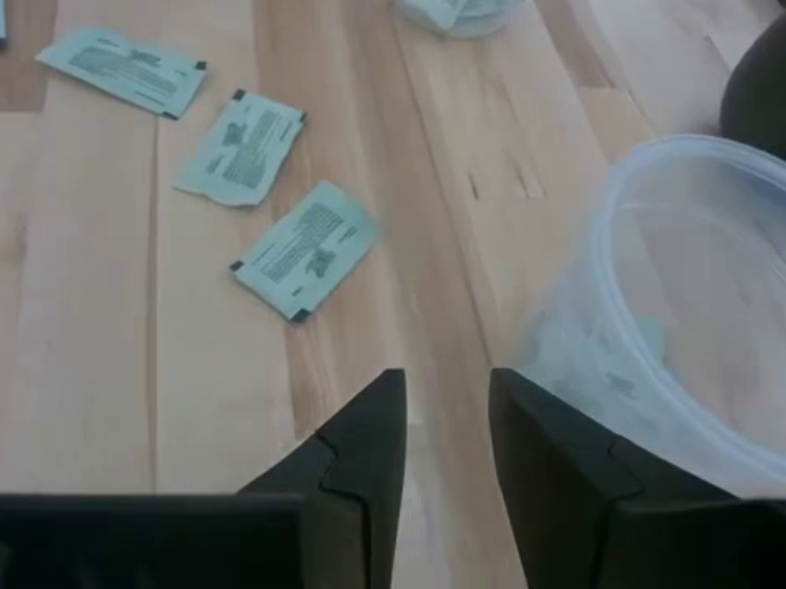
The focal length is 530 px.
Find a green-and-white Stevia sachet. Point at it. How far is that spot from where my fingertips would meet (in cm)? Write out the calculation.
Where the fingertips would meet: pixel (450, 389), depth ≈ 10.9 cm
Green-and-white Stevia sachet: pixel (151, 76), depth ≈ 23.6 cm
Ahead = object depth - fingertip depth = 23.6 - 10.9 = 12.7 cm
Right of the fingertips ≈ -12.1 cm
Down from the fingertips ≈ -11.8 cm
Straight-line distance = √(ahead² + right² + down²) = √(12.7² + (-12.1)² + (-11.8)²) = 21.1 cm
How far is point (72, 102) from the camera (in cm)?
22.3
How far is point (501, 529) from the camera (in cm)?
18.2
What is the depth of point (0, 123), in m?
0.210
